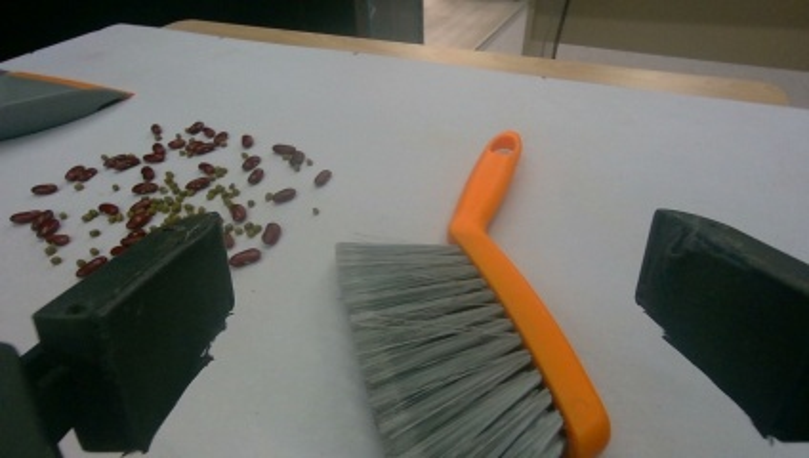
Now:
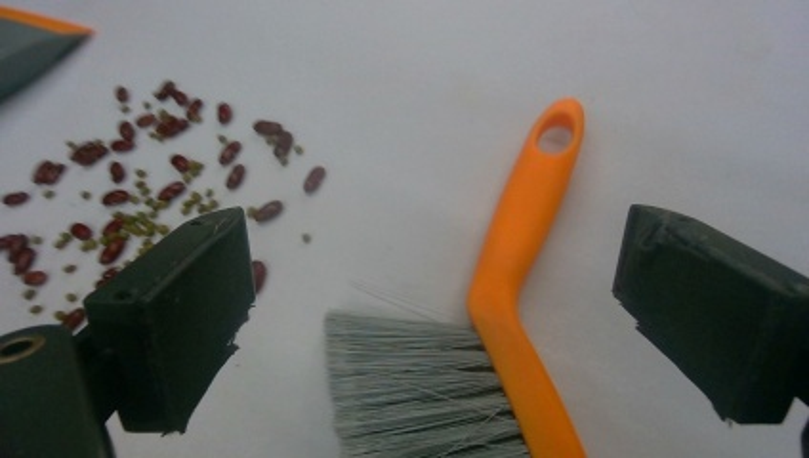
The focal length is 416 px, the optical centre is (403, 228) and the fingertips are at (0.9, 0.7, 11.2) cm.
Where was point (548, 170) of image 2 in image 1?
[500, 163]
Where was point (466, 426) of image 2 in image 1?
[460, 313]
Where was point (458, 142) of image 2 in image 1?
[433, 159]
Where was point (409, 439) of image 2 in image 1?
[413, 322]
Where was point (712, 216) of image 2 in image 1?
[616, 198]
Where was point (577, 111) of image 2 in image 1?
[516, 136]
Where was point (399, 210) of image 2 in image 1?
[391, 195]
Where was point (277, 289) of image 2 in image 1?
[290, 242]
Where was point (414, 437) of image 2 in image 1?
[417, 321]
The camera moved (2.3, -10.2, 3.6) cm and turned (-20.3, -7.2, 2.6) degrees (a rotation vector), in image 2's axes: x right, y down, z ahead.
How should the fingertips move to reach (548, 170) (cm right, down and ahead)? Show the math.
Same point in image 1: (500, 163)
Lens distortion: small
Corrected for the turn = (500, 163) rotated by (20.3, 7.2, -2.6) degrees = (568, -18)
Shift in y = -18 − 170 = -188 px
Pixels from centre = -18 − 228 = -246 px
Depth = (focal length × move down − pixels from centre × move ahead) ÷ shift = (416 × (-10.2) − (-246) × 3.6) ÷ (-188) = (-4243.2 − (-885.6)) ÷ (-188) = -3357.6 ÷ (-188) = 17.9 cm
Right of the camera = (x − centre x) × depth ÷ focal length = (548 − 403) × 17.9 ÷ 416 = 6.2 cm
Down from the camera = (y − centre y) × depth ÷ focal length = (170 − 228) × 17.9 ÷ 416 = -2.5 cm
Offset = (right, down, depth) − fingertips = (6.2, -2.5, 17.9) − (0.9, 0.7, 11.2) = (5.3, -3.2, 6.7) cm
Between the fingers? no
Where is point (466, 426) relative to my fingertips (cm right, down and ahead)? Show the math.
Same point in image 1: (460, 313)
Lens distortion: small
Corrected for the turn = (460, 313) rotated by (20.3, 7.2, -2.6) degrees = (515, 160)
Shift in y = 160 − 426 = -266 px
Pixels from centre = 160 − 228 = -68 px
Depth = (focal length × move down − pixels from centre × move ahead) ÷ shift = (416 × (-10.2) − (-68) × 3.6) ÷ (-266) = (-4243.2 − (-244.8)) ÷ (-266) = -3998.4 ÷ (-266) = 15.0 cm
Right of the camera = (x − centre x) × depth ÷ focal length = (466 − 403) × 15.0 ÷ 416 = 2.3 cm
Down from the camera = (y − centre y) × depth ÷ focal length = (426 − 228) × 15.0 ÷ 416 = 7.1 cm
Offset = (right, down, depth) − fingertips = (2.3, 7.1, 15.0) − (0.9, 0.7, 11.2) = (1.4, 6.4, 3.8) cm
Between the fingers? no
